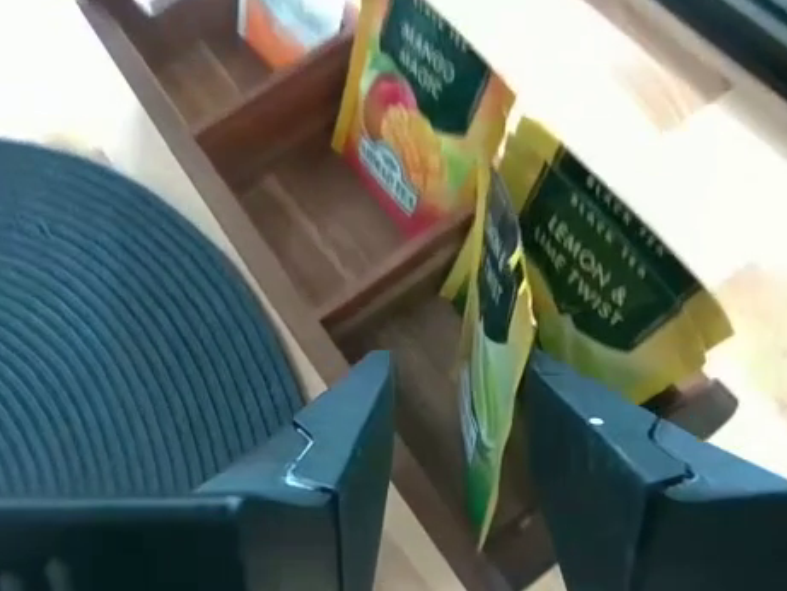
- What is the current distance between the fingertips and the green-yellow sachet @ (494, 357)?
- 0.3 inches
